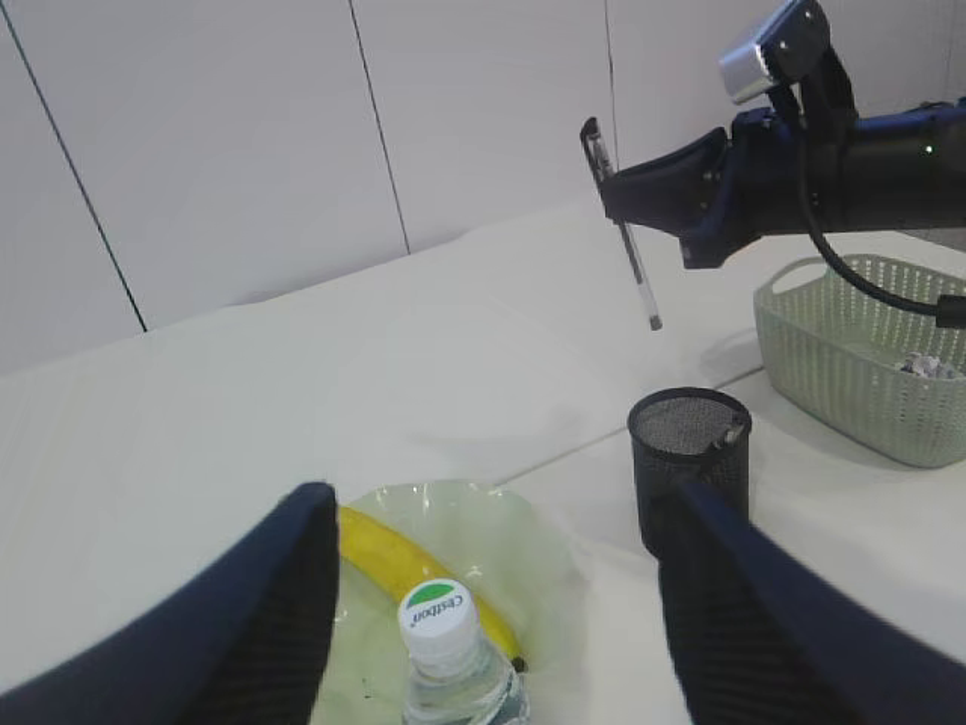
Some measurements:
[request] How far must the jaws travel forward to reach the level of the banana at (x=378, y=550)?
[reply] 33.4 cm.
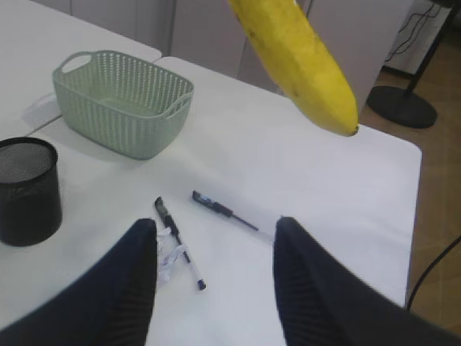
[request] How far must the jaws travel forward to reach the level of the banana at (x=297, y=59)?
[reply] 26.7 cm.
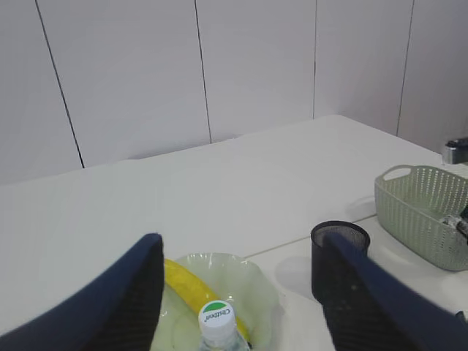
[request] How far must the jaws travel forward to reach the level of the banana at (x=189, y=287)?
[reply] 33.3 cm.
